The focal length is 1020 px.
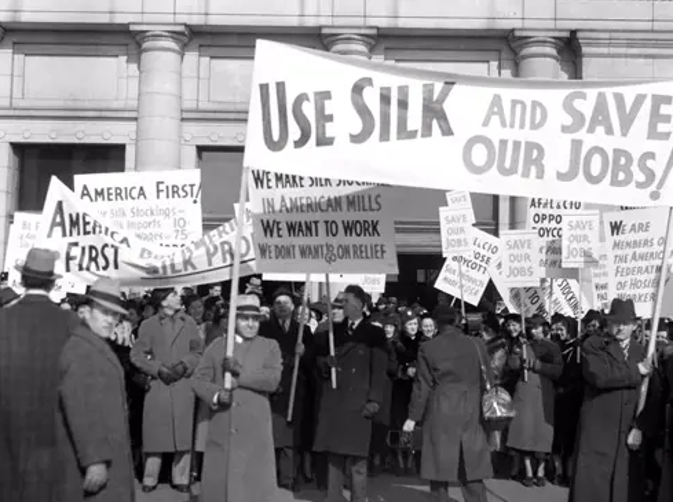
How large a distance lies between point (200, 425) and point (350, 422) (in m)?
1.47

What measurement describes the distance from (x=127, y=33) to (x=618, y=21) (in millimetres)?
10466

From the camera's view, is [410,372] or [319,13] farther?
[319,13]

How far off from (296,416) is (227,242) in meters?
2.18

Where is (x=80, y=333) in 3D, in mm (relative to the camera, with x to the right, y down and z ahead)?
(-1461, 471, 5812)

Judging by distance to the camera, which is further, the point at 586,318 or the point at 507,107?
the point at 586,318

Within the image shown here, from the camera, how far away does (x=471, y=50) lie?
860 inches

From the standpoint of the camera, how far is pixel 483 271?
1495 cm

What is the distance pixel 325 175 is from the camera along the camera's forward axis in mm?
8254

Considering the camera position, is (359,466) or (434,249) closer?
(359,466)

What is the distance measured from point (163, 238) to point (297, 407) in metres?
2.97

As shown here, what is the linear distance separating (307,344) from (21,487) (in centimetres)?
599

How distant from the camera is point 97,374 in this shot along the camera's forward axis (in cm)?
573

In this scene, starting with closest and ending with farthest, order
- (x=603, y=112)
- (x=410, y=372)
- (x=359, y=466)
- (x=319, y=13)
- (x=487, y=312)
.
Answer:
(x=603, y=112), (x=359, y=466), (x=410, y=372), (x=487, y=312), (x=319, y=13)

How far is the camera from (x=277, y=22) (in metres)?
21.2

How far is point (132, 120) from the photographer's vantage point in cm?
2186

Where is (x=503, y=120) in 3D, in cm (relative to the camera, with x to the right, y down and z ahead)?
(139, -109, 845)

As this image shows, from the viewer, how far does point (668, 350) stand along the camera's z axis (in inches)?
417

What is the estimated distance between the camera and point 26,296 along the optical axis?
608 cm

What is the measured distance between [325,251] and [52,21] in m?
14.0

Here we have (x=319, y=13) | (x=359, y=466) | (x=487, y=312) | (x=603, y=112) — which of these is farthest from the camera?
(x=319, y=13)

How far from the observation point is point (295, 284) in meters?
21.0

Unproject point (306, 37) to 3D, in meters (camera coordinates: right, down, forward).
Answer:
(-0.65, -4.59, 21.76)
